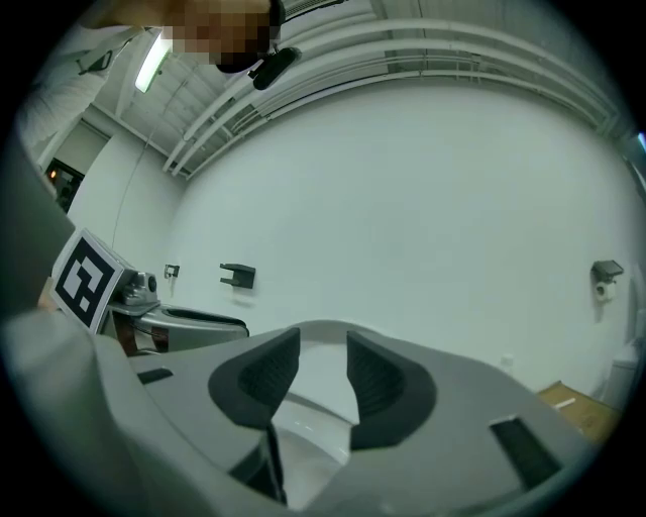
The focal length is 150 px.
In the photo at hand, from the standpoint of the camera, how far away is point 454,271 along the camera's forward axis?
0.371m

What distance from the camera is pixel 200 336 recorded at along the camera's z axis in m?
0.090

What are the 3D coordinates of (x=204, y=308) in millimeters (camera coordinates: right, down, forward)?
(-745, 333, 764)

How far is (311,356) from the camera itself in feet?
0.732

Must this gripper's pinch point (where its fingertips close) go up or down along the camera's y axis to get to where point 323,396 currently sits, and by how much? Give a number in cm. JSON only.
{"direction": "down", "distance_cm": 16.8}

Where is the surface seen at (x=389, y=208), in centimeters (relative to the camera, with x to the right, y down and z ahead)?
(22.9, -16.5, 50.8)

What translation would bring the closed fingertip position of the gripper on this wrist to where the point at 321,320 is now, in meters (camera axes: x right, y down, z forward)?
(0.002, 0.047, 0.113)

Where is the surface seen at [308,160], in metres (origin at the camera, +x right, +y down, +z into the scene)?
(-0.093, -0.526, 0.761)

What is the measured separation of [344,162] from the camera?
25.82 inches

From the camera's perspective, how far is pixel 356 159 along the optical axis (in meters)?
0.635

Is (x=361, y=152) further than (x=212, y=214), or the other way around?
(x=212, y=214)

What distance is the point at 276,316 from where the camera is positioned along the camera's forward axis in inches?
21.91

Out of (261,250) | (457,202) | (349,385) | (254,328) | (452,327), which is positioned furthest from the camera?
(261,250)

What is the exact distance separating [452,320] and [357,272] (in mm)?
324

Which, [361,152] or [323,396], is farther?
[361,152]

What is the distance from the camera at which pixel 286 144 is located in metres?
0.919

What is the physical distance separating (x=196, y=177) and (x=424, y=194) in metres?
2.833

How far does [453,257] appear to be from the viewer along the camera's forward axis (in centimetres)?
38.1

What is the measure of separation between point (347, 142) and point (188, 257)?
148.2 centimetres

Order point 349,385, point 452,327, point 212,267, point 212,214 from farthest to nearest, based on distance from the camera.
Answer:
point 212,214, point 212,267, point 452,327, point 349,385

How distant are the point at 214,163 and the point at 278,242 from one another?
1894 mm

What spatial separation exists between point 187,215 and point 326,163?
5.726ft

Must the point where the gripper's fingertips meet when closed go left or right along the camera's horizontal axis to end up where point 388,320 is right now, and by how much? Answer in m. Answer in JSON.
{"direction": "right", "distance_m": 0.193}

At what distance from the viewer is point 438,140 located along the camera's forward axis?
1.637 ft

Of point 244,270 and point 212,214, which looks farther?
point 212,214

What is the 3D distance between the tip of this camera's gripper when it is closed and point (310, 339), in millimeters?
158

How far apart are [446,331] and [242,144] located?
209.7 cm
